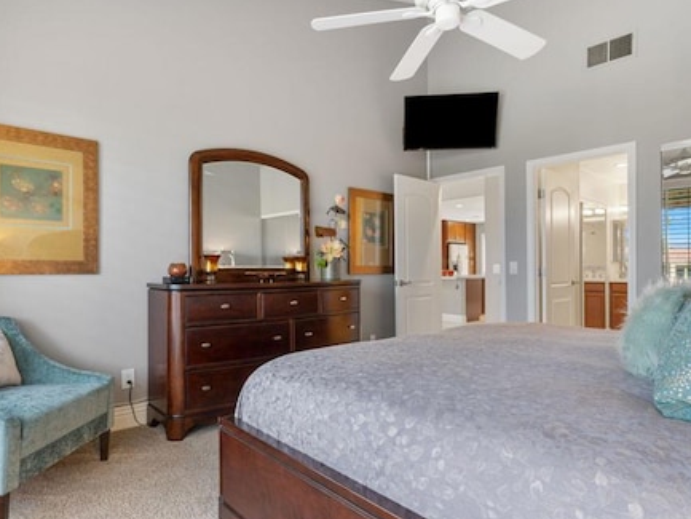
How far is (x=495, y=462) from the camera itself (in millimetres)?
1010

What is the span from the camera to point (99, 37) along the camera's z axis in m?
3.12

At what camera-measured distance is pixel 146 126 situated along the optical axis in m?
3.30

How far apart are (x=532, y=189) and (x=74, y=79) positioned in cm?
368

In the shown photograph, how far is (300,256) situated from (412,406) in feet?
9.45

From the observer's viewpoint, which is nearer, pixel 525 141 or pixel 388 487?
pixel 388 487

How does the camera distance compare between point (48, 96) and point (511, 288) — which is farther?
point (511, 288)

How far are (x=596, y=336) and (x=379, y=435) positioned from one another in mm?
1506

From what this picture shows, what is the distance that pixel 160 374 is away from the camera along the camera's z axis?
3.07m

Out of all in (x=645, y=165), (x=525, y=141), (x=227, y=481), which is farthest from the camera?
(x=525, y=141)

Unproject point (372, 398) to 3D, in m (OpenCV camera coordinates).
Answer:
(0.07, 0.39, 1.34)

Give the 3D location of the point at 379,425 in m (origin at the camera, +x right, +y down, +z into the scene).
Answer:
(0.09, 0.44, 1.27)

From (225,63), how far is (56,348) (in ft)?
7.80

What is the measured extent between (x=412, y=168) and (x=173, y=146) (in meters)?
2.57

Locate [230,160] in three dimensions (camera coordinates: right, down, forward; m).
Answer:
(-0.88, -0.75, 3.67)

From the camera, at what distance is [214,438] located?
2.98 metres

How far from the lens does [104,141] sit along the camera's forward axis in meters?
3.13

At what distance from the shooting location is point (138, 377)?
10.7 ft

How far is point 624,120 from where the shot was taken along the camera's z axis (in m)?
3.83

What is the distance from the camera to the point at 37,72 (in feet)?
9.44

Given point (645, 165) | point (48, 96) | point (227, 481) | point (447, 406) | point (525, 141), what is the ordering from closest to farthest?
point (447, 406) < point (227, 481) < point (48, 96) < point (645, 165) < point (525, 141)

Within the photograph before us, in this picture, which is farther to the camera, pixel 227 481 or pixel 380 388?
pixel 227 481

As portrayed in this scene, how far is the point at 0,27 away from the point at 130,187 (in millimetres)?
1120
